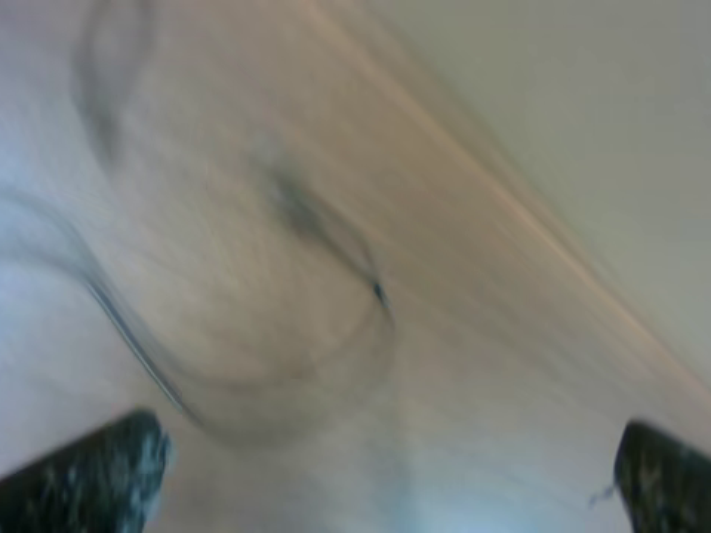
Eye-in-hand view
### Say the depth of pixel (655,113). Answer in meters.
0.240 meters.

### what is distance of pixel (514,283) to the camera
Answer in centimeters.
31.4 centimeters.

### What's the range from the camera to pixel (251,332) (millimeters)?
223 millimeters.

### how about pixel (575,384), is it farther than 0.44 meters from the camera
No.

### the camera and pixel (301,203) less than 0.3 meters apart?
Yes.

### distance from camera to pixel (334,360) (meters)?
0.241 meters.

